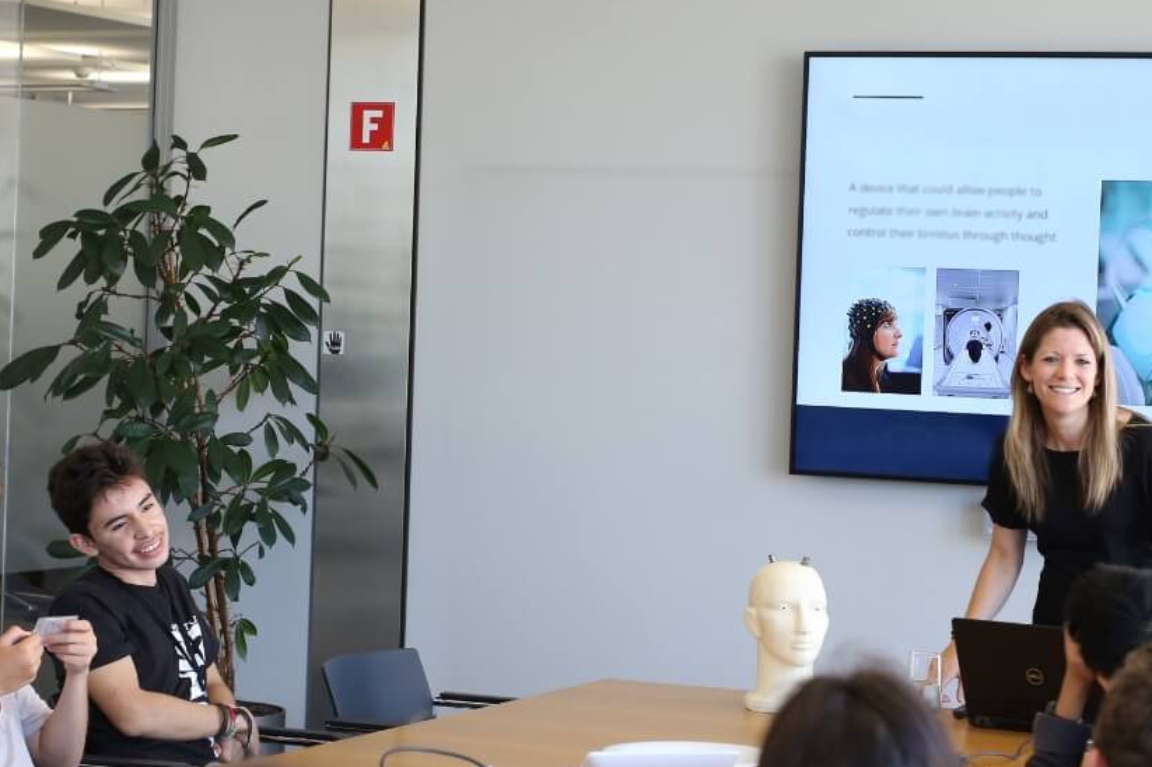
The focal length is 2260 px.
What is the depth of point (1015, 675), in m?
4.777
